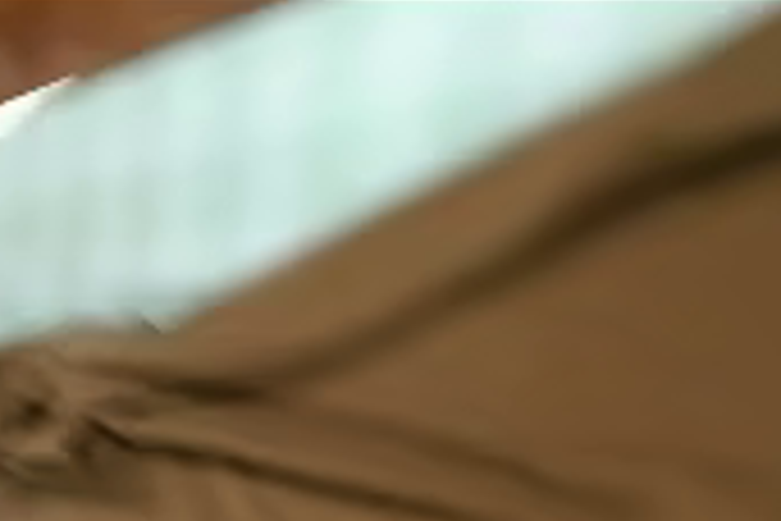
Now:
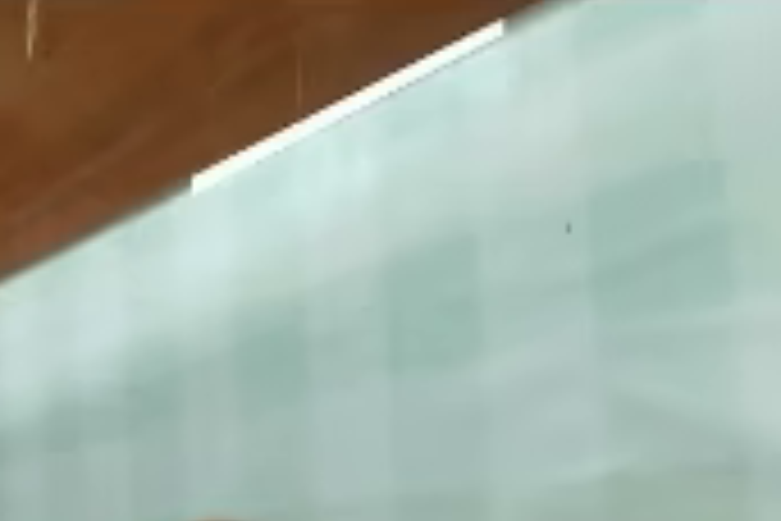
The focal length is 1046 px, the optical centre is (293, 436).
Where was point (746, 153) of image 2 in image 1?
out of view
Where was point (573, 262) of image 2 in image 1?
out of view
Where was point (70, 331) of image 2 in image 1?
[220, 113]
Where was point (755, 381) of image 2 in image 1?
out of view
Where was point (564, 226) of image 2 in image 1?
out of view
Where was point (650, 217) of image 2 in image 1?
out of view
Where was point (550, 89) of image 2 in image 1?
out of view
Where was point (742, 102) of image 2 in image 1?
out of view
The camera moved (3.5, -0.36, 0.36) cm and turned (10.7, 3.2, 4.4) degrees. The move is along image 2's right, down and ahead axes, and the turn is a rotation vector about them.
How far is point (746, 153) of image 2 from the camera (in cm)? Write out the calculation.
In image 1: out of view, so can't triangulate
Depth ≈ 24.6 cm
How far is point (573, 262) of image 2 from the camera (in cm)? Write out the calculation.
In image 1: out of view, so can't triangulate
Depth ≈ 28.1 cm
